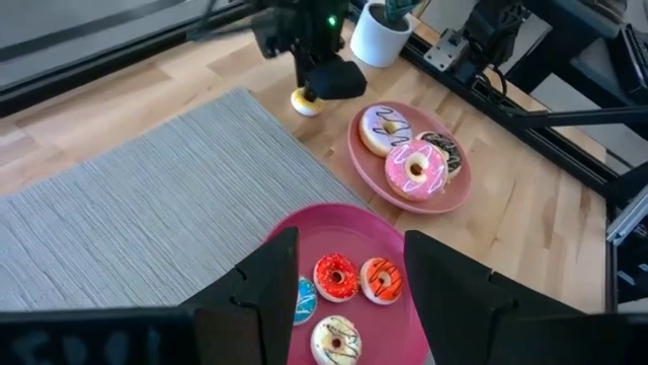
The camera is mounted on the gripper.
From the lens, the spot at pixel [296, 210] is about 39.6 cm away.
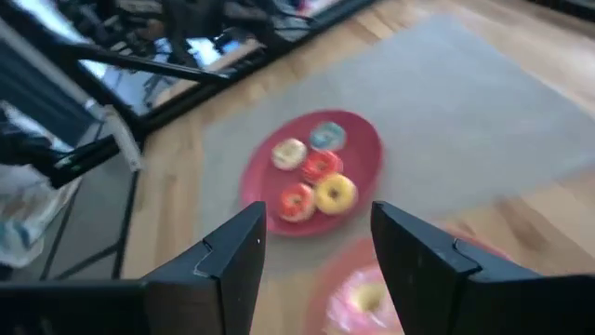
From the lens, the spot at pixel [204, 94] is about 68.5 cm away.
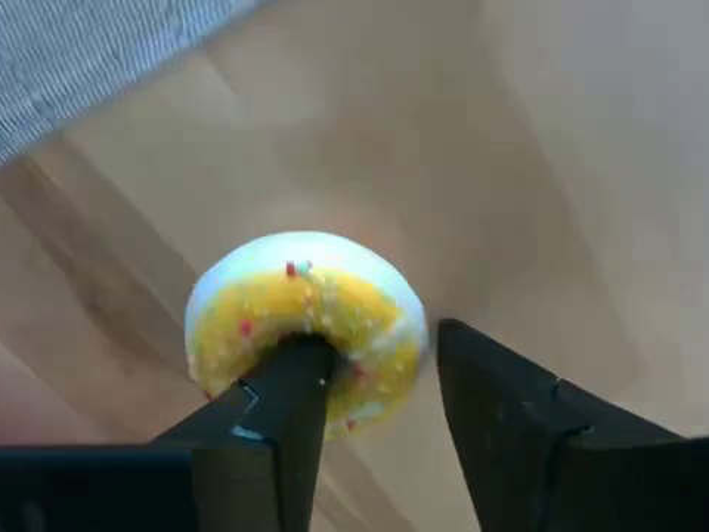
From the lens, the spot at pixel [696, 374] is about 11.9 cm away.
